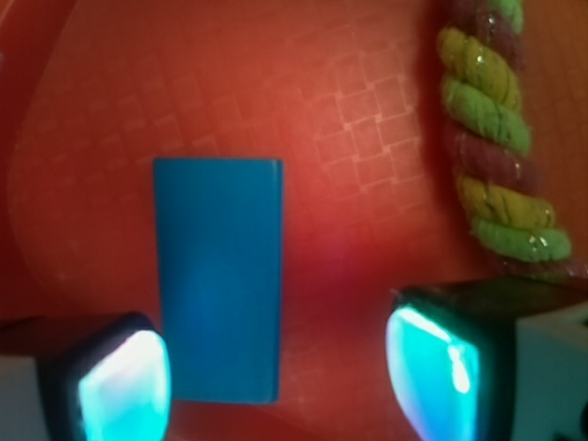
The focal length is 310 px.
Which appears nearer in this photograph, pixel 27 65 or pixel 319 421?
pixel 27 65

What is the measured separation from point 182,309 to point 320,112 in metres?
0.061

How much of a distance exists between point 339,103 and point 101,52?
0.211 feet

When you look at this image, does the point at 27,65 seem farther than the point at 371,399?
No

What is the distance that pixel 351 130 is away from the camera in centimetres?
8.0

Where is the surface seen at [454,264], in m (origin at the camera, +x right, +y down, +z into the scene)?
(0.045, 0.012, 0.086)

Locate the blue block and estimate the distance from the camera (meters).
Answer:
(219, 275), 0.073 meters

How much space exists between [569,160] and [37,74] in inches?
5.86

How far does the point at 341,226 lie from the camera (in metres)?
0.084

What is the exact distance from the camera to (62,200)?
8.2 cm

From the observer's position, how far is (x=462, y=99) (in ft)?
0.220

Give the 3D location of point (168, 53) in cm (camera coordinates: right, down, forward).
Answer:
(-3.2, -4.3, 7.6)

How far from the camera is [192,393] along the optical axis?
0.078 metres

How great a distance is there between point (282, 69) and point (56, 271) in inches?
3.41

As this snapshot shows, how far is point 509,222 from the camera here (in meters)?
0.069

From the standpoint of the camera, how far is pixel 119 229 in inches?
3.28

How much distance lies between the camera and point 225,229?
71 mm
